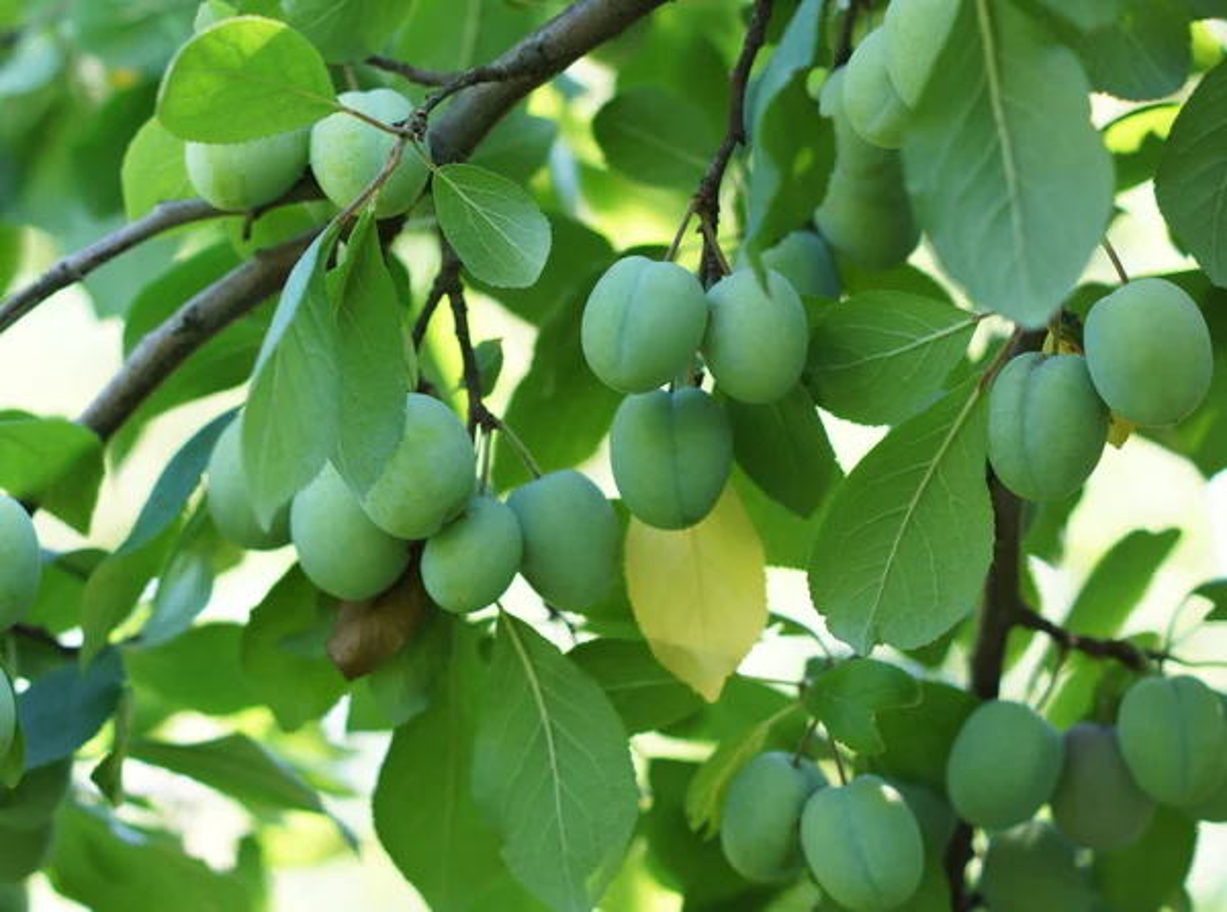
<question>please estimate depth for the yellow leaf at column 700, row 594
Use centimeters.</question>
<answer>70.2</answer>
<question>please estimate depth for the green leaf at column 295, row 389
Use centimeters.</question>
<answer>55.5</answer>
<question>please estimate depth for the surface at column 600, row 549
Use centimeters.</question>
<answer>67.1</answer>
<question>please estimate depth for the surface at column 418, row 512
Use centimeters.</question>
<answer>63.0</answer>
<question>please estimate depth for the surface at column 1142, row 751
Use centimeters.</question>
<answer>76.2</answer>
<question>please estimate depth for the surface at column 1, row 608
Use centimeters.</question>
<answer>65.6</answer>
